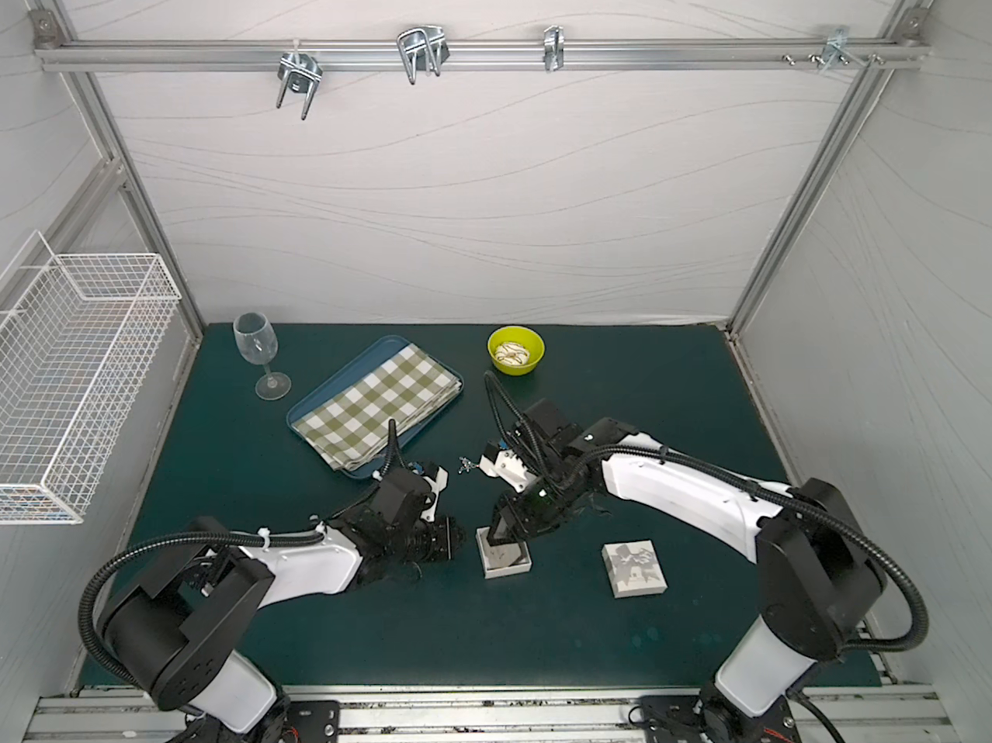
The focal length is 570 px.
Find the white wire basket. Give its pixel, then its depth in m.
(24, 415), 0.700 m
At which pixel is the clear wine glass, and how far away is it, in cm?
(254, 336), 99.7 cm
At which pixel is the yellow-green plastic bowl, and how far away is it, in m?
(532, 341), 1.165 m
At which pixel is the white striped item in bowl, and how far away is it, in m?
(511, 353), 1.154 m
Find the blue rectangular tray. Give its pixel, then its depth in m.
(348, 378), 1.141 m
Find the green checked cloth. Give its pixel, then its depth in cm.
(348, 430), 105.9 cm
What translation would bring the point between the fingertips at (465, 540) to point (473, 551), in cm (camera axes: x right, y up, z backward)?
1.3, -2.3, -1.6
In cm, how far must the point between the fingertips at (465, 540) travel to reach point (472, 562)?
4.1
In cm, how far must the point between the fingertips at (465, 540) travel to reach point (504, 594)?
10.0
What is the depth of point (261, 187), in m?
1.012
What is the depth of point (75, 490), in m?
0.598
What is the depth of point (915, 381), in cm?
80.7
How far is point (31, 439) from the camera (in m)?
0.677
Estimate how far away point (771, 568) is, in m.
0.468
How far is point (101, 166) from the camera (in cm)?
92.3
